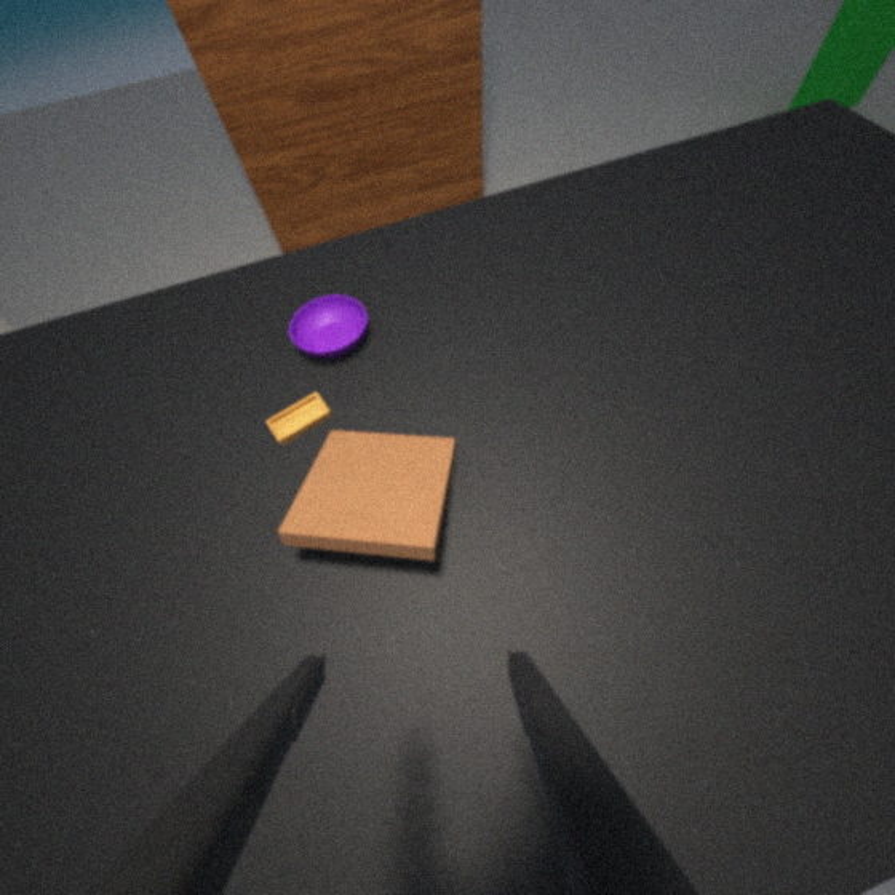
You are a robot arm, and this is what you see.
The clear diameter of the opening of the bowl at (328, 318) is 9.9 centimeters.
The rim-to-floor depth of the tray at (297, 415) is 0.8 centimeters.
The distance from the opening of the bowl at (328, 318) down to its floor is 2.9 centimeters.
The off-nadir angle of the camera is 30 degrees.
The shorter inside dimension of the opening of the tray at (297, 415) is 3.1 centimeters.
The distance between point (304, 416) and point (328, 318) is 16.3 centimeters.
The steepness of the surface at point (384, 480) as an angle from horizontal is 19 degrees.
